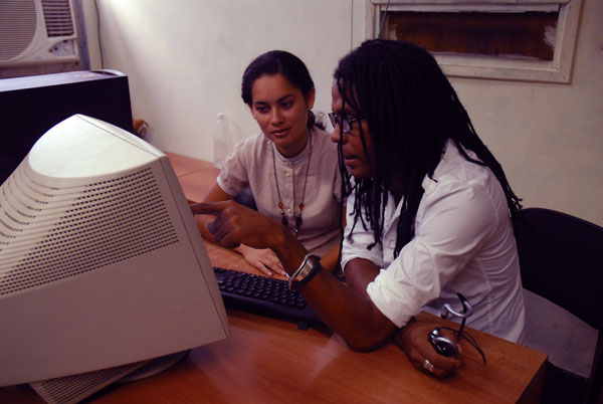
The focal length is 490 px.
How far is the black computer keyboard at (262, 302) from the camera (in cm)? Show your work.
Endpoints: (219, 289), (319, 317)
True span ≈ 21.3 cm
Apparent span = √((319 − 219)² + (317 − 289)²) = 104 px
Depth = focal length × true span / apparent span = 490 × 21.3 / 104 = 100.4 cm
